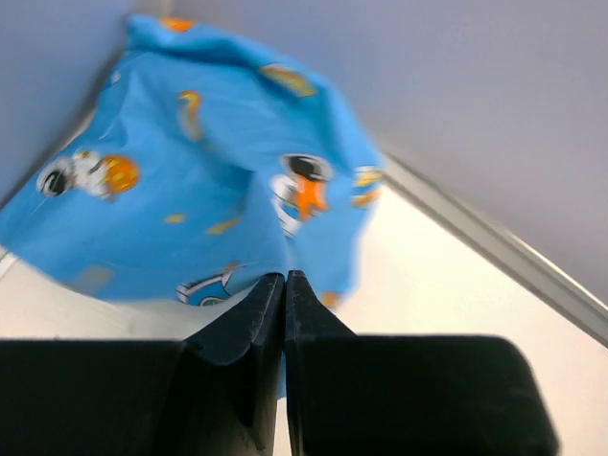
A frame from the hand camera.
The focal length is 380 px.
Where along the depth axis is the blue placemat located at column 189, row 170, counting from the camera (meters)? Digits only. 0.286
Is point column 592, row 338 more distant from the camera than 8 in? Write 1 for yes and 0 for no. 1
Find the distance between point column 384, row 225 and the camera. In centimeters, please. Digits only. 37.5
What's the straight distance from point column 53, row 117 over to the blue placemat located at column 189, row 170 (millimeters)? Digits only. 102
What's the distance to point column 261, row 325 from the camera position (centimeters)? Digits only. 8.7
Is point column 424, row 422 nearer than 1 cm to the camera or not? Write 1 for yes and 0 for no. 0
